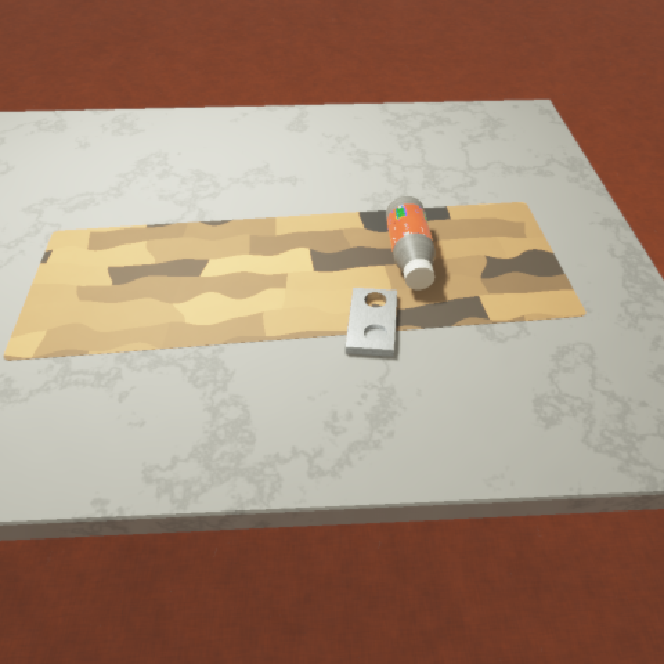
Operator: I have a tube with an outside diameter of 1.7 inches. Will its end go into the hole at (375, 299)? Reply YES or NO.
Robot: NO
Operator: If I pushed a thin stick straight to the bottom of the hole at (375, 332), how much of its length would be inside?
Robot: 0.2 inches
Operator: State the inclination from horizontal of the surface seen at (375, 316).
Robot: 0°
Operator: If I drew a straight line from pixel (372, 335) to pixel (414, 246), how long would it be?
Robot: 4.2 inches
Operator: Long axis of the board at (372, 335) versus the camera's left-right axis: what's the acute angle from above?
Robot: 83°
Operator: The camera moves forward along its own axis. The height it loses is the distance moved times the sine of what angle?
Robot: 47°
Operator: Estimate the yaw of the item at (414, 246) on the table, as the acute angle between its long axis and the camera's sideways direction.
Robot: 87°
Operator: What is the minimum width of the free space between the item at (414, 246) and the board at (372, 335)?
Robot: 0.4 inches
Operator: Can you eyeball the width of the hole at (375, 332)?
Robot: 0.9 inches
